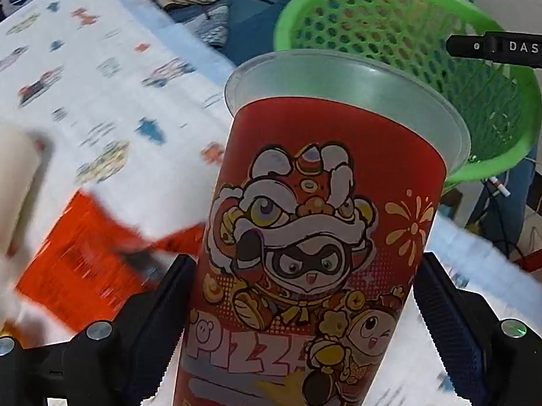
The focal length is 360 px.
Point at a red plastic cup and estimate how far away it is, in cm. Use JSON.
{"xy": [341, 151], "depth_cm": 8.4}
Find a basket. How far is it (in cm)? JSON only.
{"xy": [393, 20], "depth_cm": 41.3}
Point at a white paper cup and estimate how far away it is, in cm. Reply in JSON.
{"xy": [10, 159], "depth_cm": 18.5}
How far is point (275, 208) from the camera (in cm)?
8.4
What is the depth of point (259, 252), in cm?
8.3
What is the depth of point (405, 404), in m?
0.177
